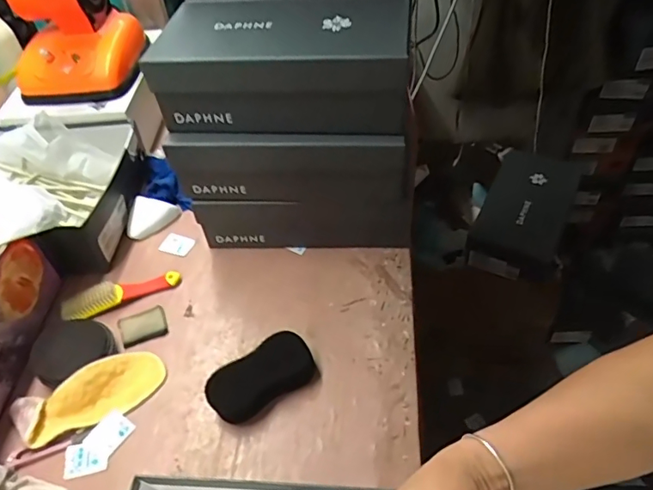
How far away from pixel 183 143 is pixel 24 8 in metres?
0.439

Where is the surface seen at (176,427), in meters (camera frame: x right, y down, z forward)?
(-0.173, 0.211, 0.592)

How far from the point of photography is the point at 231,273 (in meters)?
0.739

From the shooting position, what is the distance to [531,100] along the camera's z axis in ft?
4.079

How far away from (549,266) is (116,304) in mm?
819

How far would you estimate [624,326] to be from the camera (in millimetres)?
1419

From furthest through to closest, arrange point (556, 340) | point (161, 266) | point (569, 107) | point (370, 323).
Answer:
1. point (556, 340)
2. point (569, 107)
3. point (161, 266)
4. point (370, 323)

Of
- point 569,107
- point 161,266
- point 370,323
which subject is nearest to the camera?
point 370,323

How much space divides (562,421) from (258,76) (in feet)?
1.465

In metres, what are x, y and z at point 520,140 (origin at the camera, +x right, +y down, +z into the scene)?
(0.504, -0.272, 1.333)

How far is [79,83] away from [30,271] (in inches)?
13.60

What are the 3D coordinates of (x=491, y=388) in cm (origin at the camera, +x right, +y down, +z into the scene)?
(42.0, 36.6, 130.9)

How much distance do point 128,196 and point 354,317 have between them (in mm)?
417

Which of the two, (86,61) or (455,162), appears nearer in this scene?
(86,61)

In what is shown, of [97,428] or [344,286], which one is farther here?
[344,286]

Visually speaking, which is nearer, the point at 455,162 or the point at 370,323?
the point at 370,323

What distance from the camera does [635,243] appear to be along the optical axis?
155.0cm

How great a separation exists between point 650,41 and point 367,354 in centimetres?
95.3

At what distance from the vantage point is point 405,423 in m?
0.577

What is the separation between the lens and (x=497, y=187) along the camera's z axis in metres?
1.104

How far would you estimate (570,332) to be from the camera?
1361 millimetres

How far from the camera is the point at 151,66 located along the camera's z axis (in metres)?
0.566

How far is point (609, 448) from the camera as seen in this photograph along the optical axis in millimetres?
377
